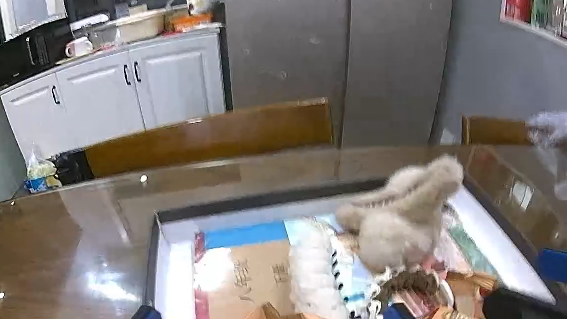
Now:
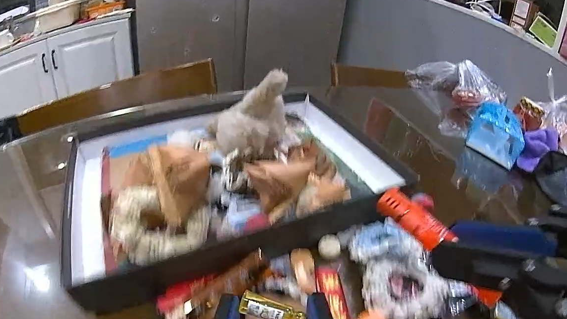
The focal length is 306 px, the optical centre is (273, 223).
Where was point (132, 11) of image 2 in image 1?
[222, 26]
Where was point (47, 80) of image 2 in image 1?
[130, 93]
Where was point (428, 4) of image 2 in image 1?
[536, 38]
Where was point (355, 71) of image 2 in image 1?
[484, 125]
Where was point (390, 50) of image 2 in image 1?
[497, 88]
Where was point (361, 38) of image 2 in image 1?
[466, 71]
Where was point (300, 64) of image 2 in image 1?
[402, 96]
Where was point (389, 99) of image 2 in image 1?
[523, 166]
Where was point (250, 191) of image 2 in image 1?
out of view
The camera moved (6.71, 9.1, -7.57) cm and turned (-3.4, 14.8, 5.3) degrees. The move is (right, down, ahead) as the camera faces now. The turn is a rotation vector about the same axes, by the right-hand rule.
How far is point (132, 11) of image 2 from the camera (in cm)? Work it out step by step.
Same point in image 1: (222, 26)
Lens distortion: too large to triangulate
Depth by eye: about 113.5 cm
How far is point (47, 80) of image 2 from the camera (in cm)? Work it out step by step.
Same point in image 1: (130, 93)
Lens distortion: too large to triangulate
Depth by eye: about 113.4 cm
